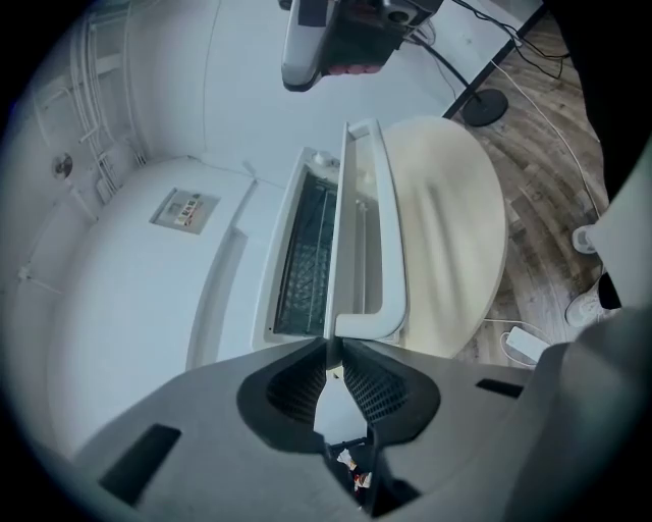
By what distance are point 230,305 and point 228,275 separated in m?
0.248

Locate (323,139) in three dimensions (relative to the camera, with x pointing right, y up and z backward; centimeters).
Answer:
(-6.0, 111.5, -119.9)

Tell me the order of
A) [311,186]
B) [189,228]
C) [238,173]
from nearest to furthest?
[311,186] → [189,228] → [238,173]

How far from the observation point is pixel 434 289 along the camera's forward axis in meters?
0.250

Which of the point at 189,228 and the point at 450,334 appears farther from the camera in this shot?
the point at 189,228

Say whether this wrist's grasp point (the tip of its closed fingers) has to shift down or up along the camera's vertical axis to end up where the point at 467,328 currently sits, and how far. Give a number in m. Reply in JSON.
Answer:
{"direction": "down", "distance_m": 0.051}

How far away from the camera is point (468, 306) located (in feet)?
0.608

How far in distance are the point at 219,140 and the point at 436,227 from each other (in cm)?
196.7

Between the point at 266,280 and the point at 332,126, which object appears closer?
the point at 266,280

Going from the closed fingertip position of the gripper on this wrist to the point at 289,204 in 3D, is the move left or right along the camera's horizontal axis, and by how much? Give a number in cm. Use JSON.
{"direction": "left", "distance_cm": 7.7}

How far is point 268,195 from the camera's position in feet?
4.993

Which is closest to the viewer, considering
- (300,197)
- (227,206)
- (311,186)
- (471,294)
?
(471,294)

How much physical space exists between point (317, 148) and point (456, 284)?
157.0 centimetres

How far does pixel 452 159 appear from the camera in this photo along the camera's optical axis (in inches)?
9.16

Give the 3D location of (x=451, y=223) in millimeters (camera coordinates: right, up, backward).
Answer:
(225, 68, -237)

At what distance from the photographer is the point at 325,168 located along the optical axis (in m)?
0.316

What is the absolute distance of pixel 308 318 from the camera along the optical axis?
23.9 centimetres

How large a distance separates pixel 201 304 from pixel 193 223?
70.3 centimetres

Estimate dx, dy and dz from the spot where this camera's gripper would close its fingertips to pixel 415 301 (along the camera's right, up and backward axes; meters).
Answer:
(0.162, -0.028, -0.170)

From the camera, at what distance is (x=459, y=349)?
17.7 centimetres

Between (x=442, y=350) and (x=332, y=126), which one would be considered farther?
(x=332, y=126)

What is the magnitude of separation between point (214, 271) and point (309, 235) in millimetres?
1185

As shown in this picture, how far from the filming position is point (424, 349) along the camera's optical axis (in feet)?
0.768

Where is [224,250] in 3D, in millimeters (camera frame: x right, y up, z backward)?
(-925, 90, -1199)

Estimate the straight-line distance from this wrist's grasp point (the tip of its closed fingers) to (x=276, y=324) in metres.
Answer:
0.127

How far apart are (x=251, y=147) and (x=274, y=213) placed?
2.407ft

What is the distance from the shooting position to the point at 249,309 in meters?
1.111
